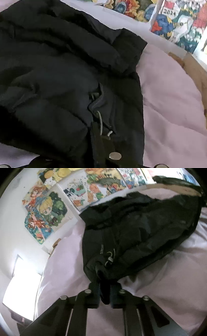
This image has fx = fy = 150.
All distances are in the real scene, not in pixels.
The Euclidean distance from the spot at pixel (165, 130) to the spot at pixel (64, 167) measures 25.3 centimetres.
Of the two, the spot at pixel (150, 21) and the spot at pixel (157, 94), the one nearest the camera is the spot at pixel (157, 94).
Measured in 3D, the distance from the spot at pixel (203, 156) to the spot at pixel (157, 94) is 18.8 centimetres.
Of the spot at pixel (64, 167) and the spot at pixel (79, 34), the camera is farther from the spot at pixel (79, 34).
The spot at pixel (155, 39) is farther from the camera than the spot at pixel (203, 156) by 46.6 centimetres.
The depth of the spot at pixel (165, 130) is 27.4 centimetres.
